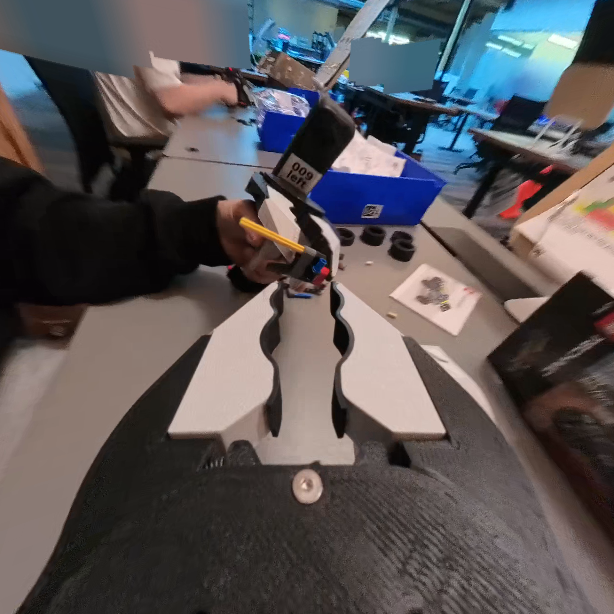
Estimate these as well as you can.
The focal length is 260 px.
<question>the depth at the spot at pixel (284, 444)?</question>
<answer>Around 0.22 meters</answer>
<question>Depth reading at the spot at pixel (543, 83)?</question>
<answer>Around 3.99 meters</answer>
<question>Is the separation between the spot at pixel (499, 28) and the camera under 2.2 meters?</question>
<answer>No</answer>
